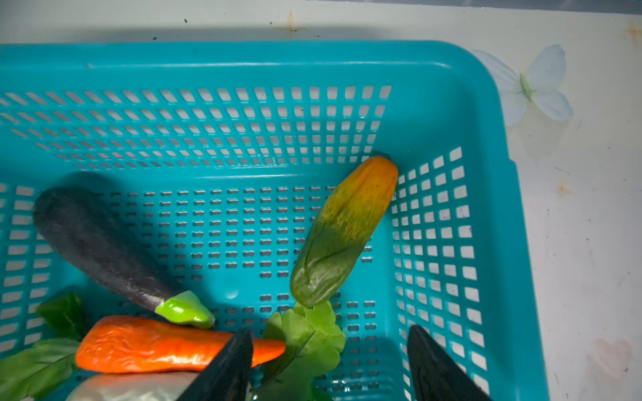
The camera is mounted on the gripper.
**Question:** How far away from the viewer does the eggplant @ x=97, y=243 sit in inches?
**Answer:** It's roughly 6.6 in from the lens.

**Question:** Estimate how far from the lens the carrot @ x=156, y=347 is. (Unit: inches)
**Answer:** That's 6.4 in.

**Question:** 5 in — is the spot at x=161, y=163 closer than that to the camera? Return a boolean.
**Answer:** false

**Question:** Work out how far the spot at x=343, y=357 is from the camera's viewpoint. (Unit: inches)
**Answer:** Close to 7.7 in.

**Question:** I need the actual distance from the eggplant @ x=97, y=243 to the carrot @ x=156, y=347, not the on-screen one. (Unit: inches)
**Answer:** It's about 3.3 in.

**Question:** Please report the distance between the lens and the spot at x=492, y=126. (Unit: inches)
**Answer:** 4.5 in from the camera.

